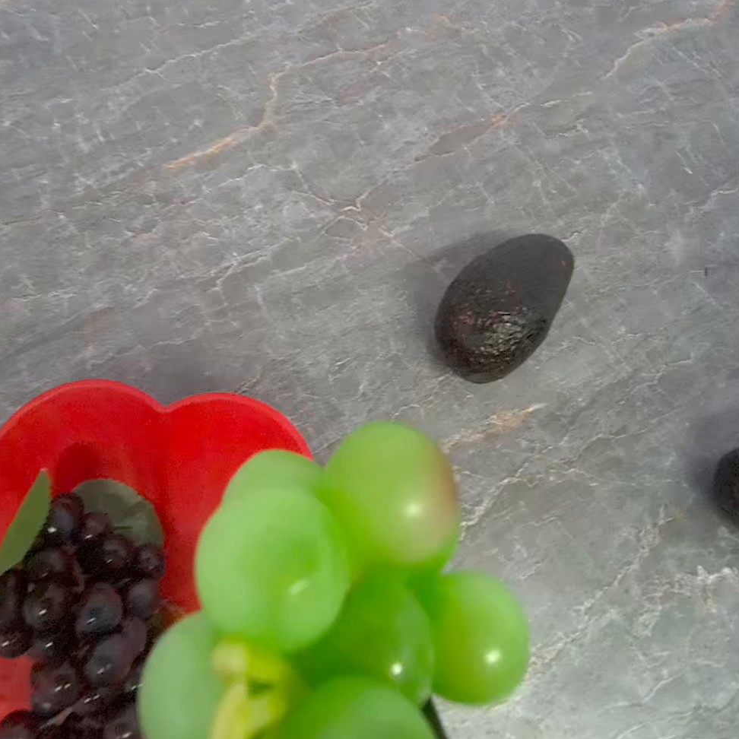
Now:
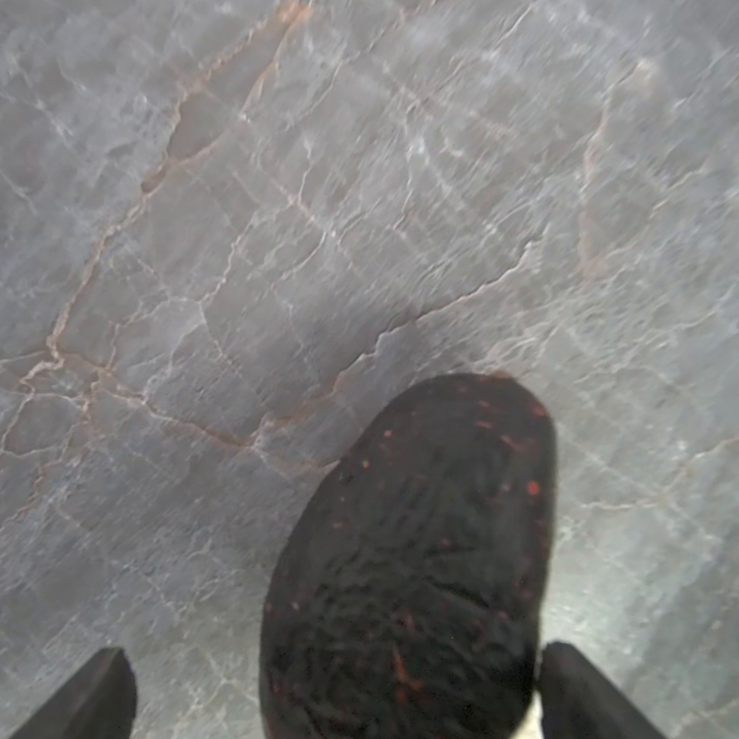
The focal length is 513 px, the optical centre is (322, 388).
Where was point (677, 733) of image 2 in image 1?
[594, 439]
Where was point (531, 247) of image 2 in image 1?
[576, 234]
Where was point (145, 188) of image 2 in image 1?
[416, 159]
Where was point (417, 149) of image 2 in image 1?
[536, 184]
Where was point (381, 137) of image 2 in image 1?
[522, 174]
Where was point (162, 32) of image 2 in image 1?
[440, 108]
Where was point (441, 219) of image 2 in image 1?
[540, 212]
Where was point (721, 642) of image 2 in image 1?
[623, 409]
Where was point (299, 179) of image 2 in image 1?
[483, 178]
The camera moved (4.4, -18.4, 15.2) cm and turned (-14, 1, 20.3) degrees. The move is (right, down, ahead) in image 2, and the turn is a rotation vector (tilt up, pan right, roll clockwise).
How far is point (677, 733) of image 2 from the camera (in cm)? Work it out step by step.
In image 1: (594, 439)
Lens distortion: small, but non-square pixels can throw off triangulation
Depth ≈ 13.7 cm
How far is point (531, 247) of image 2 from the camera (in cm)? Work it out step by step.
In image 1: (576, 234)
Lens distortion: small, but non-square pixels can throw off triangulation
Depth ≈ 14.9 cm
